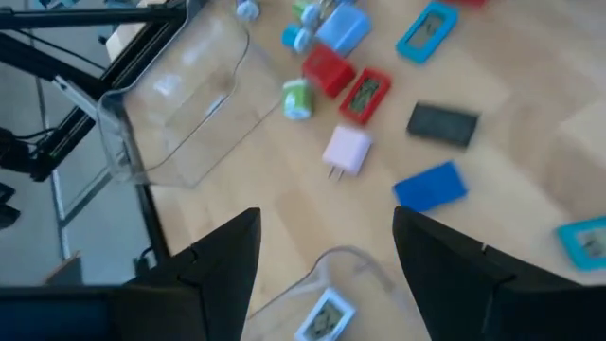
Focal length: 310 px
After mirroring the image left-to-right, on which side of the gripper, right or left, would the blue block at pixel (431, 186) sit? Left.
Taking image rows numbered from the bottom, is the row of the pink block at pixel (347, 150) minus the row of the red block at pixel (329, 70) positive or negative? Negative.
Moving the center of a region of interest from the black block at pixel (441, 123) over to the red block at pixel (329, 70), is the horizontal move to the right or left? Left.
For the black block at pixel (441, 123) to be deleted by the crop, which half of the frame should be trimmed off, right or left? Right.
